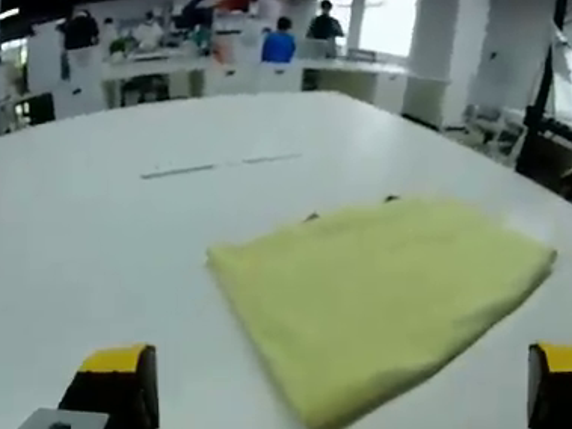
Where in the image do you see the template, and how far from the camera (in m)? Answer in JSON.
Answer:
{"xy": [314, 218], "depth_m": 0.390}

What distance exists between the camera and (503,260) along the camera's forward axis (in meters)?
0.32

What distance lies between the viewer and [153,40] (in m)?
4.87

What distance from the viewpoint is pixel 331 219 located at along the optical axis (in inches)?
15.20

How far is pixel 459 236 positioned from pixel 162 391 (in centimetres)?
36.8

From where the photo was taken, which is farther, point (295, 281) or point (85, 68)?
point (85, 68)

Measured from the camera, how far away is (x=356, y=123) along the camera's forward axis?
80.7 centimetres

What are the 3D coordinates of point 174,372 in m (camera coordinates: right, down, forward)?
(-0.087, 0.115, 0.208)

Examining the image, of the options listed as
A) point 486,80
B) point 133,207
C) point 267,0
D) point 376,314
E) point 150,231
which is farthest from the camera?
point 267,0

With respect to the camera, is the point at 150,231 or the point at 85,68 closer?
the point at 150,231

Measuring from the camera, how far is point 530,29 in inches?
112.10

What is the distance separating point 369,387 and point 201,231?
248 mm

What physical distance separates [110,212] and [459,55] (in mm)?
4230

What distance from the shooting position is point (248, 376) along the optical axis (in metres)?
0.21

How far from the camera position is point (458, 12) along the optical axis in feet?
9.69

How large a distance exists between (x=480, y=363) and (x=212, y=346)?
0.22m

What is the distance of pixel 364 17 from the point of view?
5.08 metres

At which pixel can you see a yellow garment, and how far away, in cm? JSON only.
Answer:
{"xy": [382, 295], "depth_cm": 27.8}

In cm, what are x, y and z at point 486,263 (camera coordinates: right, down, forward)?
(23.0, 5.8, 31.5)

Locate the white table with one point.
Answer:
(41, 234)
